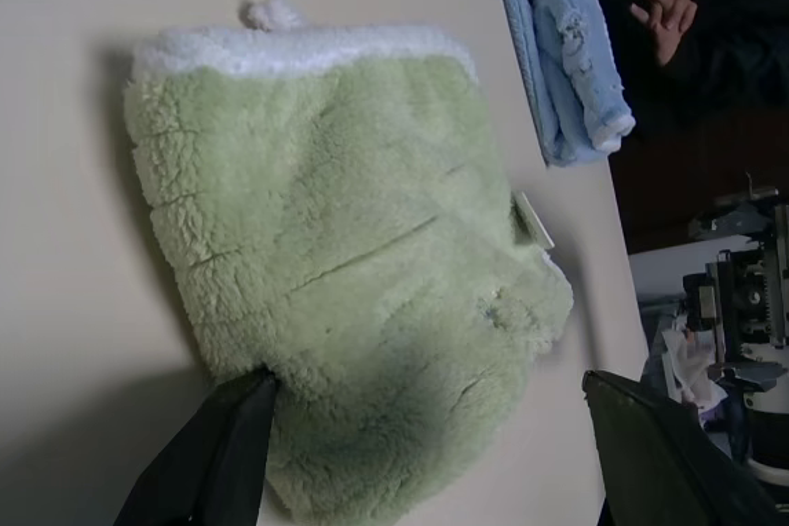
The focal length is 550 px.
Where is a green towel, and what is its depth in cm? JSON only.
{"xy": [346, 248], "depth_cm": 13.3}
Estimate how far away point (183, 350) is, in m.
0.121
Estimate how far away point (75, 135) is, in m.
0.105
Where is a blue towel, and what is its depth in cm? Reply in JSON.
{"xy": [581, 114], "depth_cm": 40.2}
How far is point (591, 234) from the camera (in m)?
0.553
